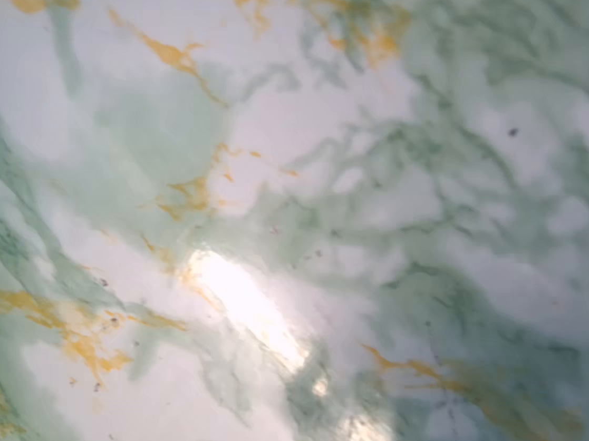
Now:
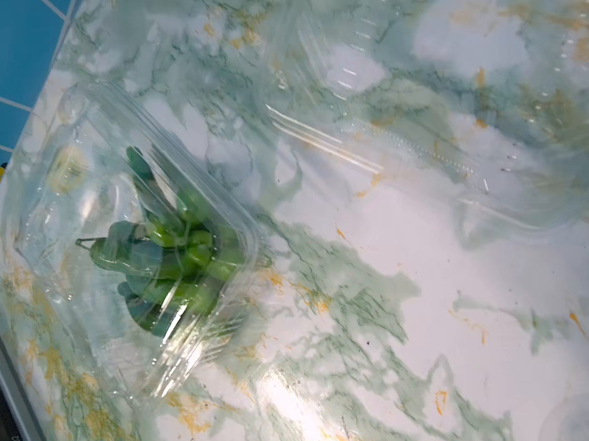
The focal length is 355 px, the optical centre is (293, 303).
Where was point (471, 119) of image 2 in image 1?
out of view
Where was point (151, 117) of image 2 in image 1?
out of view
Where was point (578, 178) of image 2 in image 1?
out of view
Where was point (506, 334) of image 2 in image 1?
out of view
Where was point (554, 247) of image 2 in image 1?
out of view
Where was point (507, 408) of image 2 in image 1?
out of view
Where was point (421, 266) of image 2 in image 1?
out of view
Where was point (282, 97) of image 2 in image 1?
out of view
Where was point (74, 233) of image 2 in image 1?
out of view
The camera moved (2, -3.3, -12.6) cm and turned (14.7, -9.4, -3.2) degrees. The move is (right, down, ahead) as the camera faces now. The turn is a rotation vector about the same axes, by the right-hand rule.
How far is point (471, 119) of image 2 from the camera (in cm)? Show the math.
In image 1: out of view, so can't triangulate
Estimated depth ≈ 18.0 cm
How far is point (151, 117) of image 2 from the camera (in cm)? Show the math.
In image 1: out of view, so can't triangulate
Estimated depth ≈ 27.7 cm
